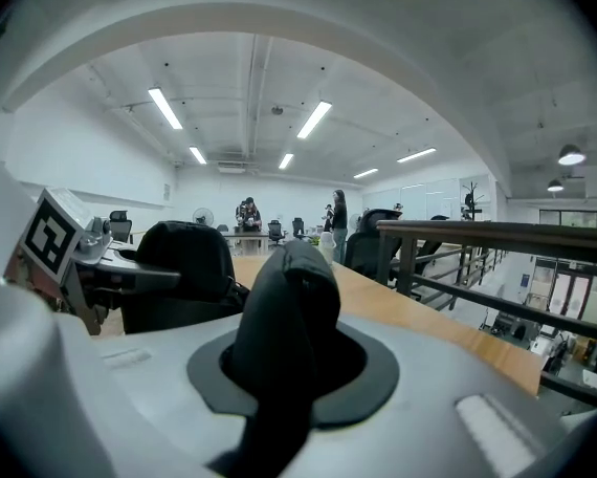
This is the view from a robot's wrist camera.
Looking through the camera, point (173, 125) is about 6.8 feet away.
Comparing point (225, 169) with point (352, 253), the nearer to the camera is point (352, 253).
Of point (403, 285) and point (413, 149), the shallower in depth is point (403, 285).
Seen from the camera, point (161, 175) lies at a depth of 12.6 feet.
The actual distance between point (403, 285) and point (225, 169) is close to 19.1 feet.
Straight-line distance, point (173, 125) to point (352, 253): 12.0 feet.
